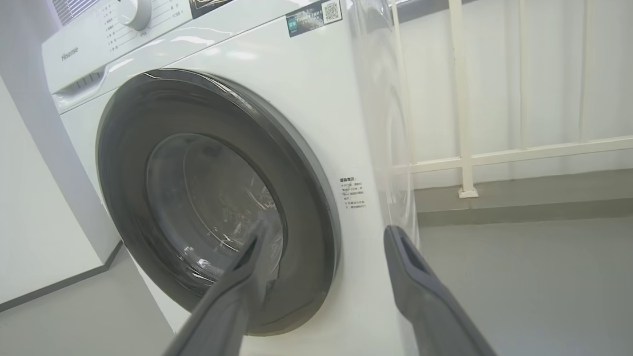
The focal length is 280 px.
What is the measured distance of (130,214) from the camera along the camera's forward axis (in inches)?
21.13

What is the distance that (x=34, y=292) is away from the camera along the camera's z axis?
1392mm

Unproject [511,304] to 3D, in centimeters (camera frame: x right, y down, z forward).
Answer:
(49.0, 31.9, 67.0)

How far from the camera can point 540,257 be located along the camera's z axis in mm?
797

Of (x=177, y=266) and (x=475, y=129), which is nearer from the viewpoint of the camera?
(x=177, y=266)

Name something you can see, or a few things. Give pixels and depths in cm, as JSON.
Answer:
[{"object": "white wall", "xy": [7, 182], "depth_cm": 127.7}, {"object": "white railing", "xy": [463, 97], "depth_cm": 97.4}]

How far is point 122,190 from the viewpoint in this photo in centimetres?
51.6

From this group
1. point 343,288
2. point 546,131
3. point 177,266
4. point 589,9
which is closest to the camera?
point 343,288

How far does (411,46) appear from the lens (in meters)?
1.017

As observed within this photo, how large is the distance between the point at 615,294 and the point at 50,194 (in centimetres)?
218.8

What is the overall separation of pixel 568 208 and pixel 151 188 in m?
1.249

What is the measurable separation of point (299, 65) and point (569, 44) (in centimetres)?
102.5

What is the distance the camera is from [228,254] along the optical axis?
0.601 metres

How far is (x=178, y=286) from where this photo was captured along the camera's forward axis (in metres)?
0.545

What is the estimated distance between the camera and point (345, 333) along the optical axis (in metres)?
0.464

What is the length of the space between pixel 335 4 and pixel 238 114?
16.9 centimetres

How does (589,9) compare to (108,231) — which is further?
(108,231)

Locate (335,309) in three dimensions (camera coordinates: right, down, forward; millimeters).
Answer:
(30, 218, 454)
